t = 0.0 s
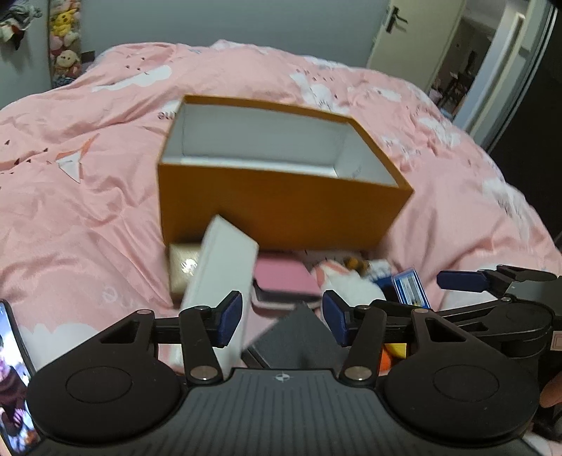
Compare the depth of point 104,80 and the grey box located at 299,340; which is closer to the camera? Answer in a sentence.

That's the grey box located at 299,340.

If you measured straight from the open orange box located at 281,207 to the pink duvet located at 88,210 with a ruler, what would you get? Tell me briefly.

Roughly 26.1 centimeters in a straight line.

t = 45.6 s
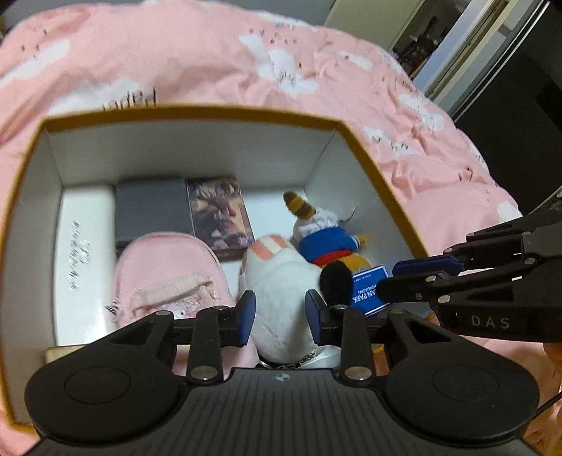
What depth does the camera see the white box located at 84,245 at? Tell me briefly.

17.7 centimeters or so.

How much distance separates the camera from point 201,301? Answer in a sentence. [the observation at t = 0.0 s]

The depth is 20.7 centimeters.

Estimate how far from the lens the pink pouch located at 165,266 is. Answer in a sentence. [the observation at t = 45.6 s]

That's 17.4 centimeters.

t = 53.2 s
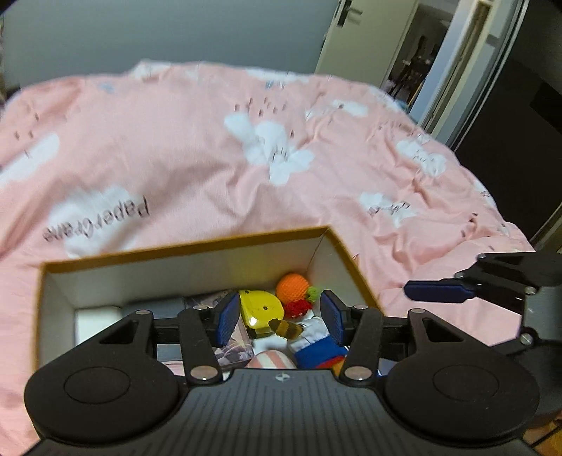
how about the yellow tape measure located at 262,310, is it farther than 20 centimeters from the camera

Yes

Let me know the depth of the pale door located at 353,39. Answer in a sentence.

Its depth is about 158.1 centimeters.

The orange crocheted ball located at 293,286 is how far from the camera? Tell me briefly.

About 30.6 centimeters from the camera.

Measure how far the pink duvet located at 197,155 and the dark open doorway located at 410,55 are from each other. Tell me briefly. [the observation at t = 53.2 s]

Best guess: 494.7 centimeters.

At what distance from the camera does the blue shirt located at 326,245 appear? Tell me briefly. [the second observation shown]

About 23.2 centimeters.

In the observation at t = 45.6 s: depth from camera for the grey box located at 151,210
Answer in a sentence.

The grey box located at 151,210 sits about 21.5 centimeters away.

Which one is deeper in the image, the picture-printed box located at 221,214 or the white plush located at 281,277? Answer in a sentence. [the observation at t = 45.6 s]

The picture-printed box is the more distant one.

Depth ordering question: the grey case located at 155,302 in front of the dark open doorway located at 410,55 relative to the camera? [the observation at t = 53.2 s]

Yes

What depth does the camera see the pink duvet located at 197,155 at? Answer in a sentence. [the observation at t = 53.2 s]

The camera is 34.6 centimeters from the pink duvet located at 197,155.

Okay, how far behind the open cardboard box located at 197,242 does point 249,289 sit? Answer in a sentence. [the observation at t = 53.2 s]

Point 249,289 sits 8.8 centimeters further back.

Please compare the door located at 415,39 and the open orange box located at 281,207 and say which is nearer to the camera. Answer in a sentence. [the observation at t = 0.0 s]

Pretty sure it's the open orange box.

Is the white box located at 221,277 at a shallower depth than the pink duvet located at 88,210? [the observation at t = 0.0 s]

Yes

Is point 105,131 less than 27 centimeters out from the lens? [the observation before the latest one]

Yes

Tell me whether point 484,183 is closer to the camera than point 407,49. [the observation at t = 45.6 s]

Yes

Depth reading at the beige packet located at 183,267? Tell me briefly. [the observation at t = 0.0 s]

About 26.5 centimeters from the camera.

